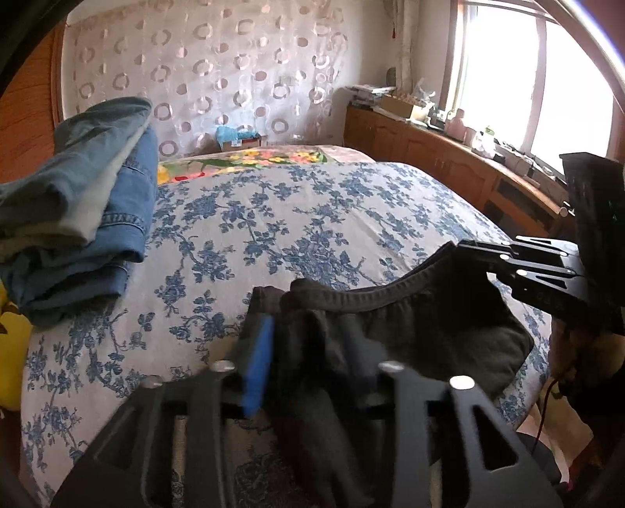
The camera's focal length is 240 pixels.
point 140,172 further than 8 cm from cam
1: No
2: Yes
2
Checking: how far is point 396,229 from my camera right now?
1: 28 cm
2: 50 cm
1
How much is the distance from point 243,126 to point 140,172?
1: 180 cm
2: 109 cm
1
Would you say point 281,156 sits under 200 cm away from the camera?
1: Yes
2: No
1
which is nearer, point 353,350 or point 243,126
1: point 243,126
2: point 353,350
2
